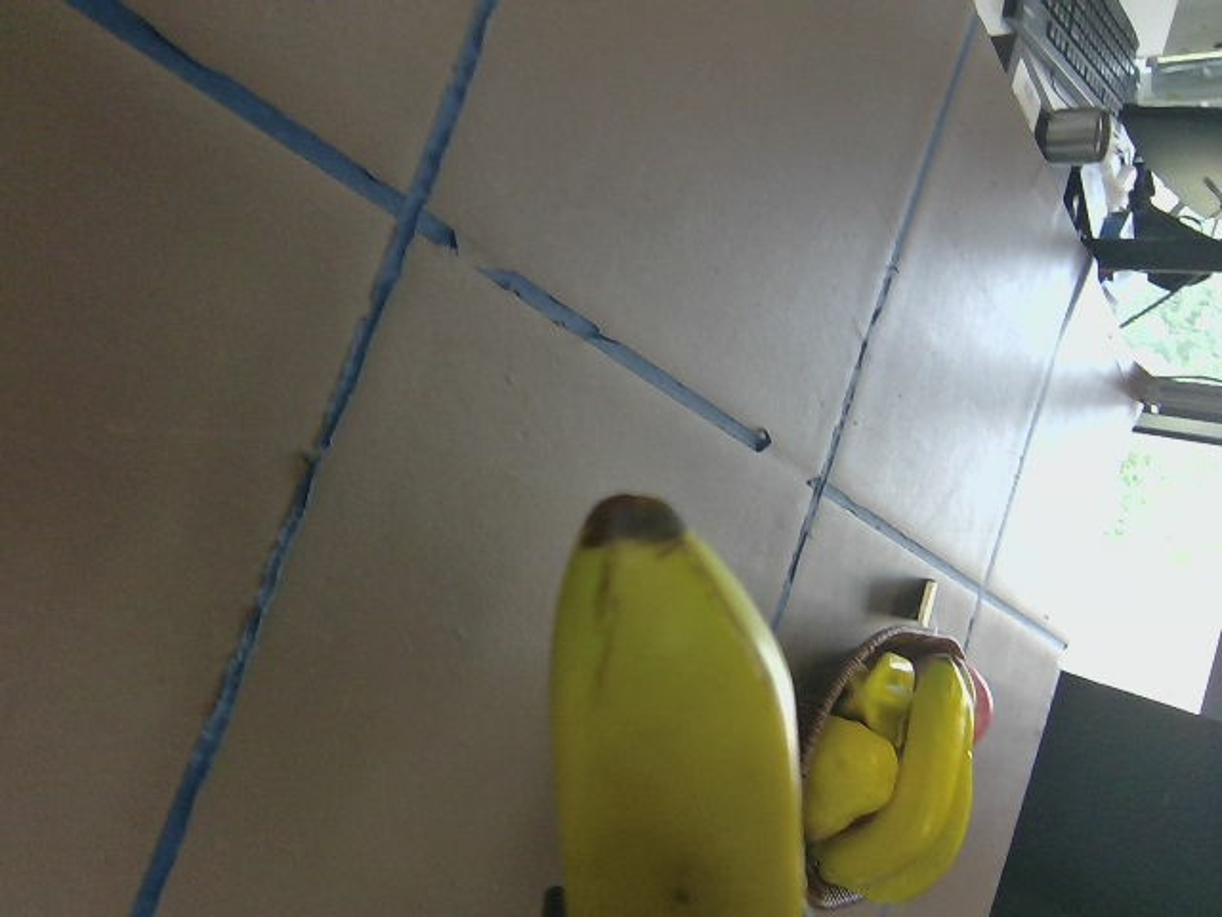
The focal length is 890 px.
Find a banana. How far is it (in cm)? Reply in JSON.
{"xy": [631, 644], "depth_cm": 21.3}
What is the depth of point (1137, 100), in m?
1.32
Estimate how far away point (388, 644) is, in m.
0.40
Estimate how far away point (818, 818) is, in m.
0.65
